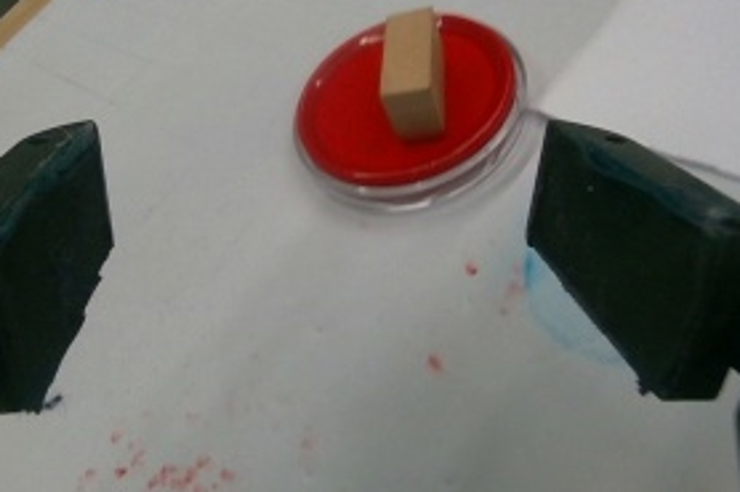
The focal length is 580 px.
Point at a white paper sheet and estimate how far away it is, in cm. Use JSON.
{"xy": [712, 73], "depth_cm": 16.9}
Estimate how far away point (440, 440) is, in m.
0.143
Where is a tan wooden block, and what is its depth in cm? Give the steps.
Pixel: (413, 43)
Edge pixels: (412, 11), (412, 139)
Size in the image = 139 - 11 = 128 px
Real size: about 4.0 cm
Depth = focal length * real size / size in the image = 580 * 4.0 / 128 = 18.1 cm
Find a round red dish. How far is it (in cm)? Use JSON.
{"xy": [350, 144], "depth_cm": 19.4}
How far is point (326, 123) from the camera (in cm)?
20.4
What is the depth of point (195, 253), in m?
0.212
